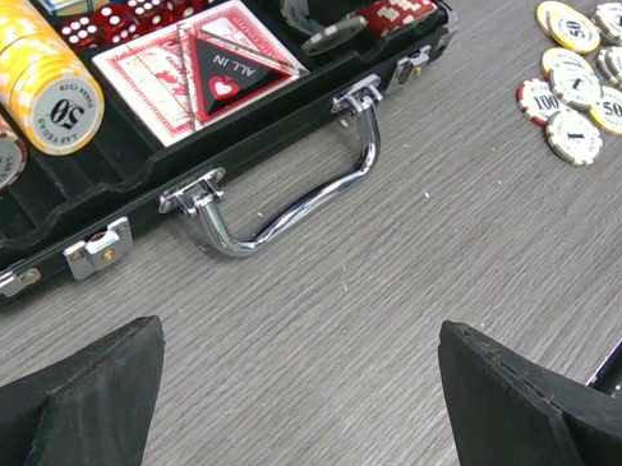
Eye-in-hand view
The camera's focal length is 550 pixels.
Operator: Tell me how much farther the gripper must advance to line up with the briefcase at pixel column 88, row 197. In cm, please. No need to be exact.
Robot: around 8 cm
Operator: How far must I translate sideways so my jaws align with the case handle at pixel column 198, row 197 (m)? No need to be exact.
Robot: 0.04 m to the left
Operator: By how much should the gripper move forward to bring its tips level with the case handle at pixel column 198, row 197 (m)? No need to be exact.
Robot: around 0.09 m
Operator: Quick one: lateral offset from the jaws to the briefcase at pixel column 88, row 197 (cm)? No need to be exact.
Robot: 8 cm to the left
